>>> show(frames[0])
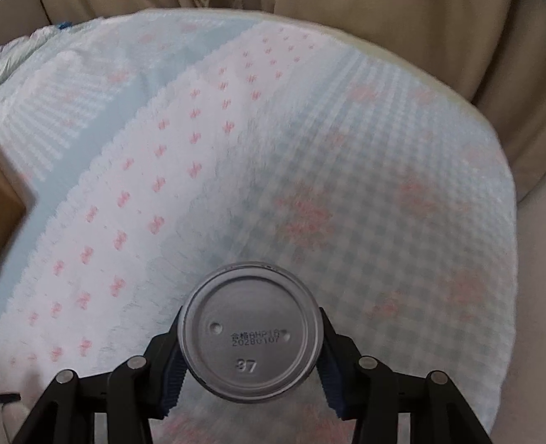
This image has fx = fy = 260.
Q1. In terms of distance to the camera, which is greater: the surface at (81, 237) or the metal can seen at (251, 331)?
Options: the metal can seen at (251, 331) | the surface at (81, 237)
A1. the surface at (81, 237)

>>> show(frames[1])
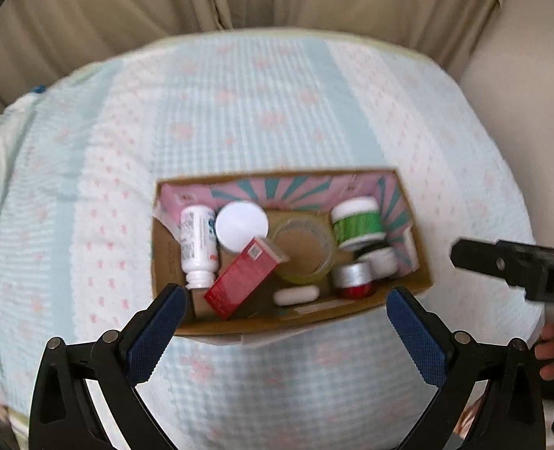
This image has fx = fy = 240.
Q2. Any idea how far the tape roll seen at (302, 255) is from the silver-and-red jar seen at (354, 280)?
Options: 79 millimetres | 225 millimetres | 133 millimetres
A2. 79 millimetres

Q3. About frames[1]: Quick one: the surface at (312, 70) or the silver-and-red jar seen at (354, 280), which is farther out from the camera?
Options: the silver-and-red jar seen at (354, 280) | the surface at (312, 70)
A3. the surface at (312, 70)

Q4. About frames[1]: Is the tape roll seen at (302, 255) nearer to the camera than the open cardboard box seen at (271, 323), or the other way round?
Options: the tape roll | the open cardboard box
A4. the open cardboard box

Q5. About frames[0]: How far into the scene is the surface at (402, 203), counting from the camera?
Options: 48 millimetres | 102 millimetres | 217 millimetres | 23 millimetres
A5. 217 millimetres

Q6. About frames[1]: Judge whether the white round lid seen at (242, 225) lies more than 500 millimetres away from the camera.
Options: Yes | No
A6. No

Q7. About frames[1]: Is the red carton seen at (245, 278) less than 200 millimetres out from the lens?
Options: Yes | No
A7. No

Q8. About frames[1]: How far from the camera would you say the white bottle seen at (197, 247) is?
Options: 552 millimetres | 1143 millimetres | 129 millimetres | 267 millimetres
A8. 267 millimetres

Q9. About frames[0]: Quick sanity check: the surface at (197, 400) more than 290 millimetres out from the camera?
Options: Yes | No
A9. No

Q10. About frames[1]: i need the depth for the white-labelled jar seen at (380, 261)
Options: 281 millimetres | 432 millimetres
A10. 281 millimetres

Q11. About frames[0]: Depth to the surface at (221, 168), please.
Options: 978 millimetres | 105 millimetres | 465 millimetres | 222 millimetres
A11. 222 millimetres

